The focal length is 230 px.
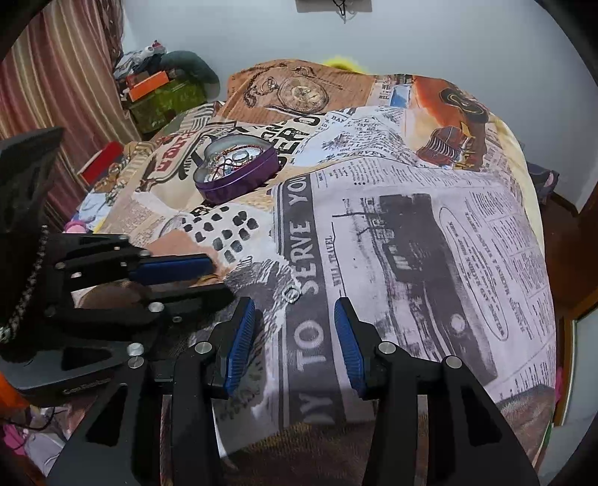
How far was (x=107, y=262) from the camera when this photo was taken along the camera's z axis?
11.0 cm

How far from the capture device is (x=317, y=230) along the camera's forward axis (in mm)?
169

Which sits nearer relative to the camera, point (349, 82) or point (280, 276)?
point (280, 276)

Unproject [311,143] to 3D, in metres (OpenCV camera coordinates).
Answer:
(0.026, -0.137, 0.283)

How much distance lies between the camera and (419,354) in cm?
10.4

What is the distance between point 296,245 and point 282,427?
0.379 feet

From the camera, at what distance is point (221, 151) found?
0.909 ft

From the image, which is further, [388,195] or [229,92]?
[229,92]

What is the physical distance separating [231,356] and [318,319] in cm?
6.0

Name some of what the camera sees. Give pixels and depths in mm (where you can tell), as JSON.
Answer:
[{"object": "bed", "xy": [430, 232], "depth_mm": 168}, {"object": "small silver ring", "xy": [290, 294]}]

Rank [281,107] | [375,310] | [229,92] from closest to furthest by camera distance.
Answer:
[375,310] → [281,107] → [229,92]

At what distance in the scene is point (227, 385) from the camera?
0.064 m

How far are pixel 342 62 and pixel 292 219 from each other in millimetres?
1342

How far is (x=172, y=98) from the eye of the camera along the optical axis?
3.845 ft

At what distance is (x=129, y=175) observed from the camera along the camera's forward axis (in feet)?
2.258

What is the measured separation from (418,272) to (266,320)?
107mm

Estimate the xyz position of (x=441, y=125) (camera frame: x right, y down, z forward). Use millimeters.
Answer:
(317, -257, 362)

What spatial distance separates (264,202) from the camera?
18.4cm
